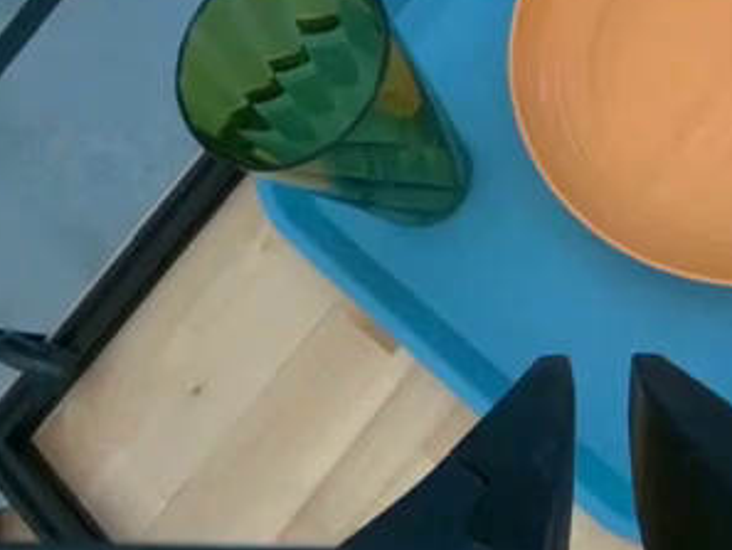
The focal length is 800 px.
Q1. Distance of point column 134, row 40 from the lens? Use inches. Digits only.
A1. 68.6

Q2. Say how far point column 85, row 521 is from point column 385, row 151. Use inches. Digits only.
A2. 11.9

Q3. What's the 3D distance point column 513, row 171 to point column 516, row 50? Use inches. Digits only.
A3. 2.5

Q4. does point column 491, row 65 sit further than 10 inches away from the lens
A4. yes

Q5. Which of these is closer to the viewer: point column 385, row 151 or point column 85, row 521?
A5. point column 385, row 151

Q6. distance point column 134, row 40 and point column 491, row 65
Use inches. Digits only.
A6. 57.2

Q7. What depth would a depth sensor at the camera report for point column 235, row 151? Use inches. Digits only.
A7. 12.9

